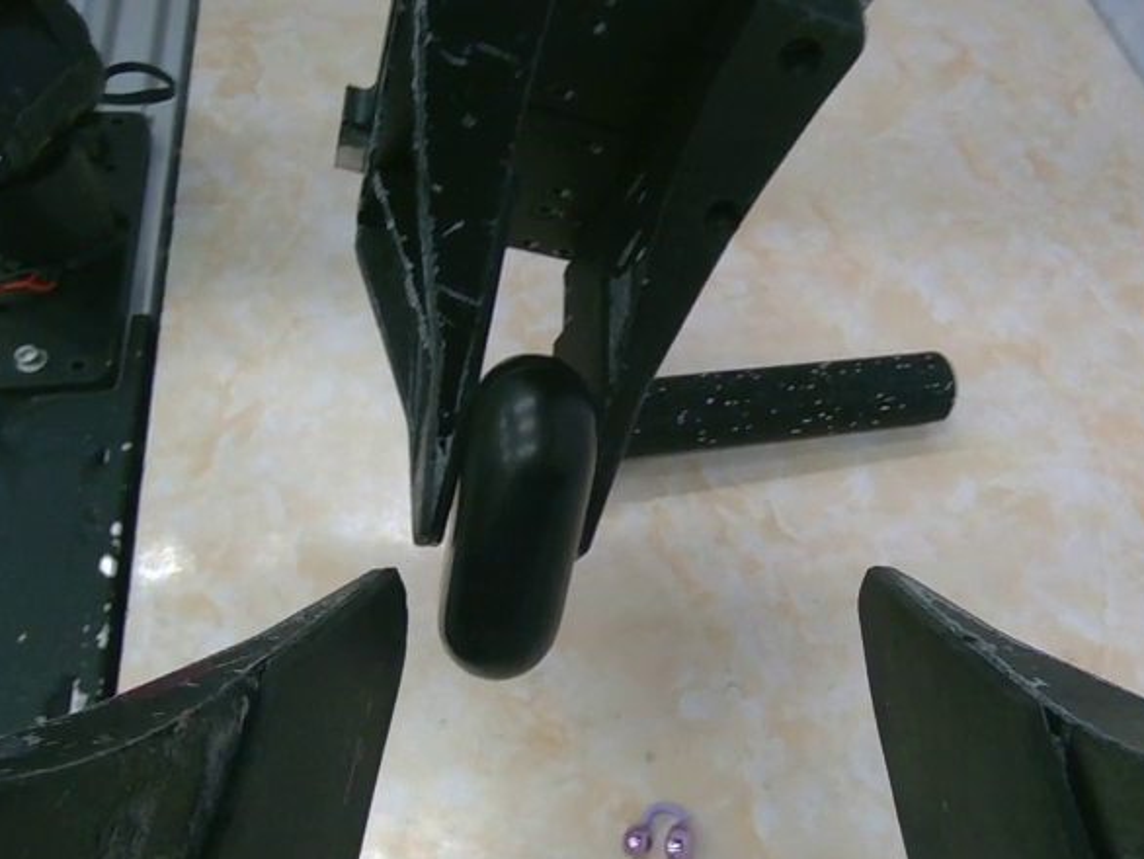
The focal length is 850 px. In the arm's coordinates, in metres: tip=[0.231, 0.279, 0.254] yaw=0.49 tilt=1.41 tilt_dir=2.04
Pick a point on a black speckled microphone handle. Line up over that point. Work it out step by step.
Black speckled microphone handle: pixel (830, 399)
Spot straight below the gripper: (556, 814)
Error right in the image ≈ 0.128 m
Error up in the image ≈ 0.200 m
Image right, in the arm's axes = (cos(yaw), sin(yaw)) = (cos(0.49), sin(0.49)) = (0.882, 0.471)
Image up, in the arm's axes = (-sin(yaw), cos(yaw)) = (-0.471, 0.882)
Move = error right × image right + error up × image up = 0.128 × (0.882, 0.471) + 0.200 × (-0.471, 0.882) = (0.019, 0.237) m
New position = tip + move = (0.231, 0.279) + (0.019, 0.237) = (0.250, 0.516) m
Distance to move = √(0.019² + 0.237²) = 0.238 m
Lined up already (within 0.02 m)? 0.238 ≥ 0.02, so no
